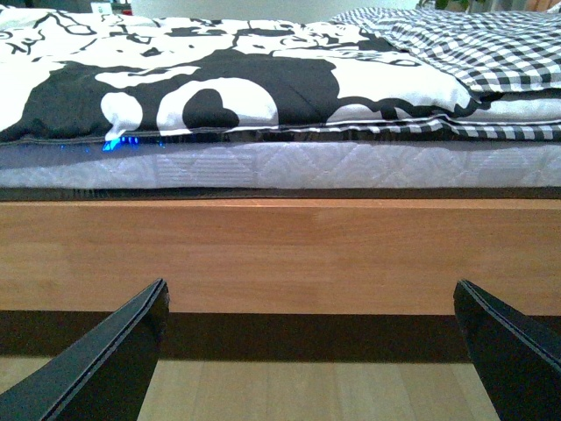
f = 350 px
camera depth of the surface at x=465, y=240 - 0.382 m.
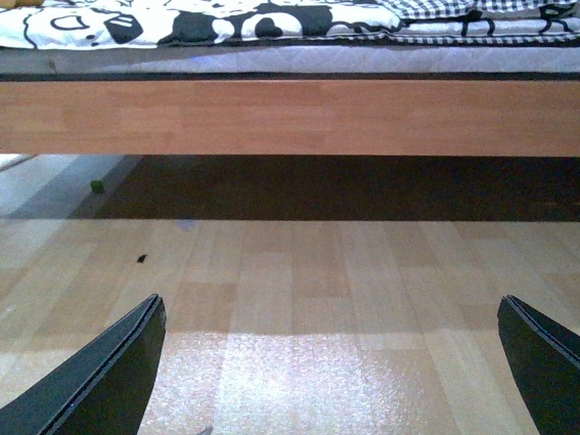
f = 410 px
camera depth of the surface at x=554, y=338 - 0.082 m.
